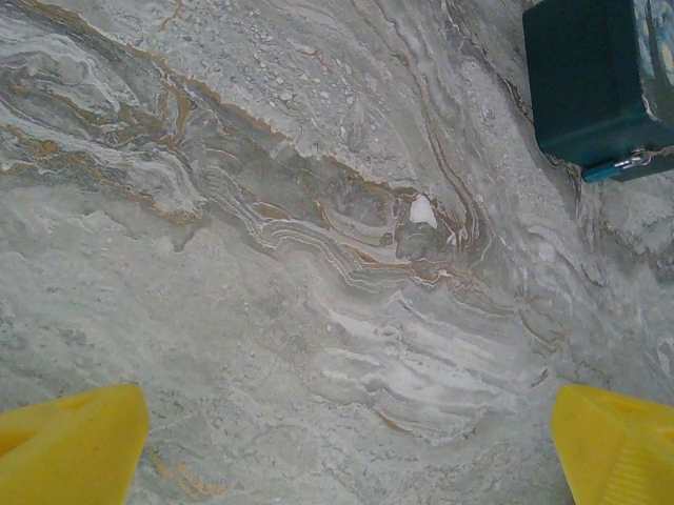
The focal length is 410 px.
**Question:** Quick one: point (152, 204) or point (351, 269), which is farther out from the camera? Tell me briefly.
**Answer:** Point (351, 269).

**Question:** I need to know which is nearer the camera, point (52, 279) or point (350, 234). Tell me briefly.
**Answer:** Should be point (52, 279).

**Question:** Camera distance of point (205, 229)? Report lengths in millimeters. Answer in a sentence.
**Answer:** The depth is 159 millimetres.

**Question:** In terms of depth, which comes first from the camera: point (283, 262) or point (187, 396)? Tell me briefly.
**Answer:** Going with point (187, 396).

